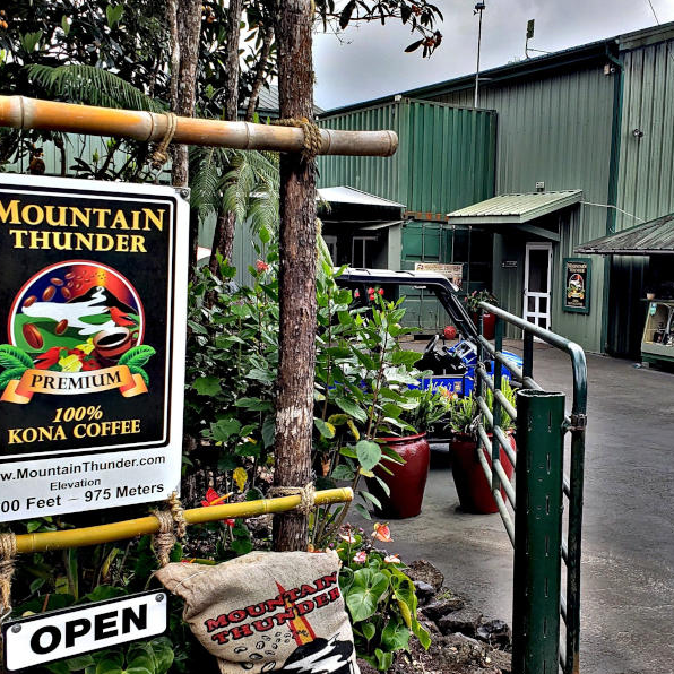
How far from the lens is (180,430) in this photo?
2.72m

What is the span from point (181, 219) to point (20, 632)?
131 cm

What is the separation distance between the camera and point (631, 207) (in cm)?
1730

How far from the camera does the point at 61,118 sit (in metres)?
2.45

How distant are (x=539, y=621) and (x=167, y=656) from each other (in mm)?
1386

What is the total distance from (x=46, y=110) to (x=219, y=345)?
54.4 inches

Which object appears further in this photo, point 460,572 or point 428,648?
point 460,572

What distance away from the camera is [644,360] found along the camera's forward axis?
15.6 meters

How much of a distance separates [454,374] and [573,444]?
15.3 feet

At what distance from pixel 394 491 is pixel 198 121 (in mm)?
4022

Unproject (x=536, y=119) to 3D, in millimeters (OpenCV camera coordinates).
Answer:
(4572, -4978, 19533)

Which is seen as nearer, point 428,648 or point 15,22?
point 428,648

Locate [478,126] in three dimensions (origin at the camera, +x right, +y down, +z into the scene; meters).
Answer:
(3.42, -5.08, 20.54)

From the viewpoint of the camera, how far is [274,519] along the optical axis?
119 inches

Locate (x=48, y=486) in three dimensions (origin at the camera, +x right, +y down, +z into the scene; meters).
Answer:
(-0.85, 0.44, 2.44)

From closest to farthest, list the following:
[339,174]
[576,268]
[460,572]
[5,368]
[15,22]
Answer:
1. [5,368]
2. [460,572]
3. [15,22]
4. [576,268]
5. [339,174]

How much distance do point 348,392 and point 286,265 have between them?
880 millimetres

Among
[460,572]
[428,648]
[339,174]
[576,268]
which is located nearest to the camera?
[428,648]

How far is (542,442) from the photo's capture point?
3.16 metres

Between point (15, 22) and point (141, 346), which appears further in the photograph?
point (15, 22)

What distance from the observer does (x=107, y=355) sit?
2.54 metres

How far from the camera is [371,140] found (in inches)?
117

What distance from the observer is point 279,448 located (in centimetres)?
298
